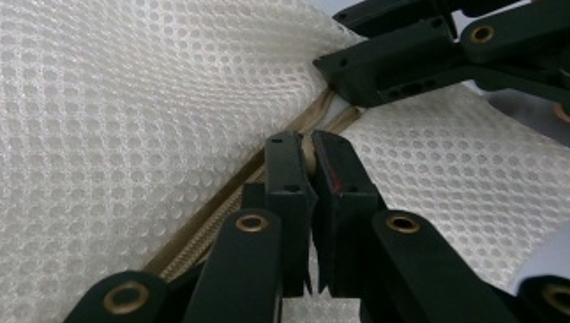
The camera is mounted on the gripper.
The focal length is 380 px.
Next, the distance between pixel (345, 311) and the zip at (196, 246). Reply in plain English. About 44 millimetres, straight-line.
So which is further, the zip at (196, 246) or pixel (346, 52)? Reply in plain English. Probably pixel (346, 52).
If you stretched a string from pixel (97, 223) straight to pixel (346, 52), how long would it be? Reply in plain English. They're about 90 millimetres apart.
Quick one: depth of pixel (343, 119)? Reply in plain English. About 135 millimetres.
